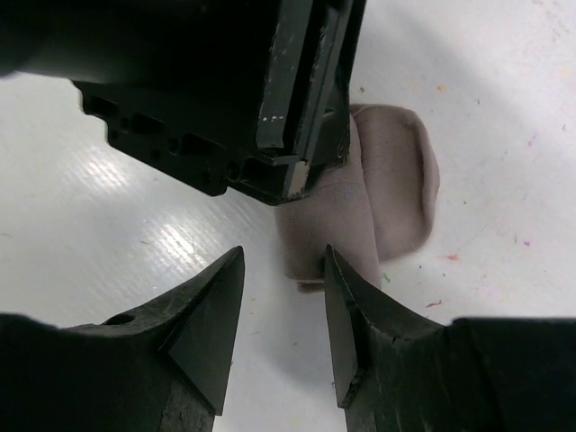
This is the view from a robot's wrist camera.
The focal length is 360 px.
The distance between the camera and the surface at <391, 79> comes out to 19.4 centimeters.
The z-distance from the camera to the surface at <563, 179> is 19.2 centimeters.
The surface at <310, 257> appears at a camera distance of 16.1 centimeters.
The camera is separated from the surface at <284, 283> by 19.1 centimeters.
